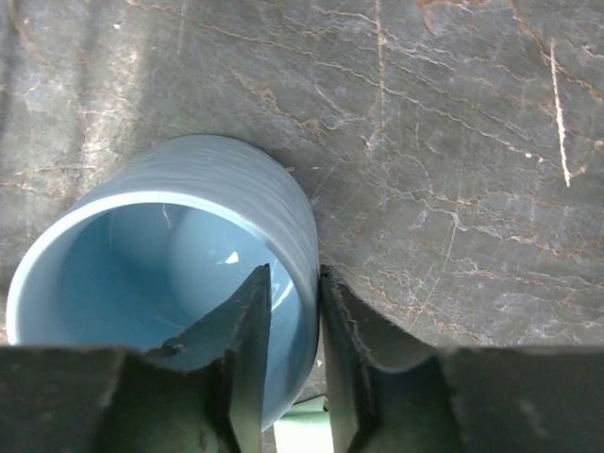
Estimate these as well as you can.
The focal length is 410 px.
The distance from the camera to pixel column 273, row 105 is 182 mm.
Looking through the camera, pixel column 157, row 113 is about 180 mm away.
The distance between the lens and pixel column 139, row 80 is 176 mm.
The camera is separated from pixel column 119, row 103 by 178 mm.
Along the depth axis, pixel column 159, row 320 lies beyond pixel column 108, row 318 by 27 mm.
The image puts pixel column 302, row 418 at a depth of 221 mm.
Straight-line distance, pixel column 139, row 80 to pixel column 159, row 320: 109 mm.
